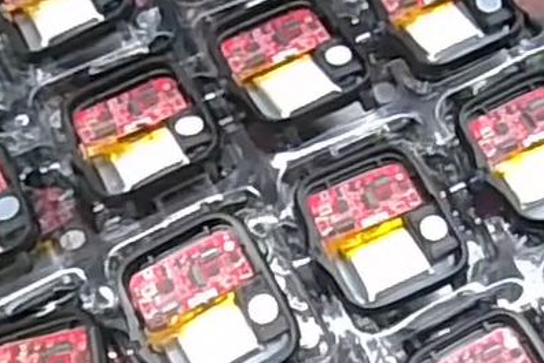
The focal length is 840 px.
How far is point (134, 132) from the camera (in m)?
0.228
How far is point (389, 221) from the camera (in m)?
0.223
